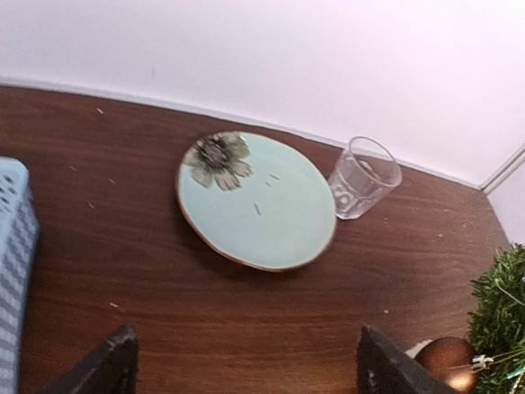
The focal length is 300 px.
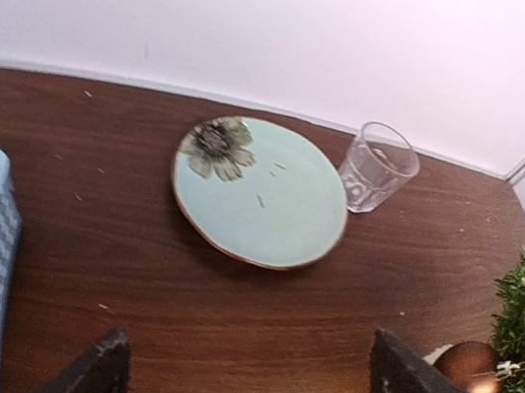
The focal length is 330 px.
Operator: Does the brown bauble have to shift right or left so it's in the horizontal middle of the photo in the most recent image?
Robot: left
